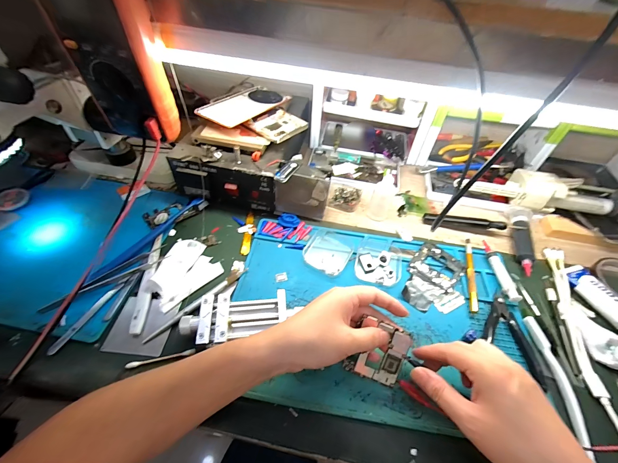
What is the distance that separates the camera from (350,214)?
0.481 metres

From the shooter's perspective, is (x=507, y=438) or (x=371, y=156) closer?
(x=507, y=438)

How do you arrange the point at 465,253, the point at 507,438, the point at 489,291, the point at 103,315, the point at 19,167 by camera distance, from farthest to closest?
the point at 19,167, the point at 465,253, the point at 489,291, the point at 103,315, the point at 507,438

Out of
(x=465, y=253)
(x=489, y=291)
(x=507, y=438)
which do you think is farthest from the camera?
(x=465, y=253)

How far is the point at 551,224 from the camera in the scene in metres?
0.468

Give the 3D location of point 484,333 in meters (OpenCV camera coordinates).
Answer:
(0.209, 0.122, 0.332)

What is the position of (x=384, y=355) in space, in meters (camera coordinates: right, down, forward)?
(0.081, 0.133, 0.298)

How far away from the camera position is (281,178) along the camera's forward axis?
382 millimetres

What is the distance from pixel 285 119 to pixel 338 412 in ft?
1.343

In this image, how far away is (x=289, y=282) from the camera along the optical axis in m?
0.382

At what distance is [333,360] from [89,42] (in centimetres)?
37.0

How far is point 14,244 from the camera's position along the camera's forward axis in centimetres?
41.2

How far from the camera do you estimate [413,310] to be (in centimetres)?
36.4

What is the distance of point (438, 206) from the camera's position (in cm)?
50.1

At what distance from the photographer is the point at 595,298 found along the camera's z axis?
1.228 ft

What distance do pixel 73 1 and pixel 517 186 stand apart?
0.609 m

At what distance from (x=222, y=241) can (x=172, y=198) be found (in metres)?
0.144

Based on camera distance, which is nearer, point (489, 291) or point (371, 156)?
point (489, 291)

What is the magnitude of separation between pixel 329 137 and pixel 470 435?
56.8 centimetres

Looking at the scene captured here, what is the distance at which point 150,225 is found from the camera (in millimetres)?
422

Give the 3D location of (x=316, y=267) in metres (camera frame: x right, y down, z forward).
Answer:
(0.011, 0.052, 0.397)

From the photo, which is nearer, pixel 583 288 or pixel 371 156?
pixel 583 288

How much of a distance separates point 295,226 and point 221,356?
0.230 meters
